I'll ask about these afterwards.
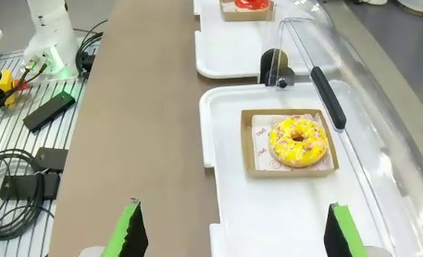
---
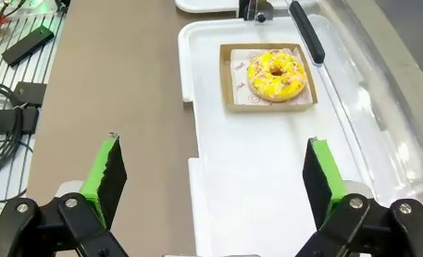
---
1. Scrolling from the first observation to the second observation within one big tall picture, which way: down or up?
down
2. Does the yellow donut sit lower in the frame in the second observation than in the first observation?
no
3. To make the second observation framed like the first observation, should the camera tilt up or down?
up
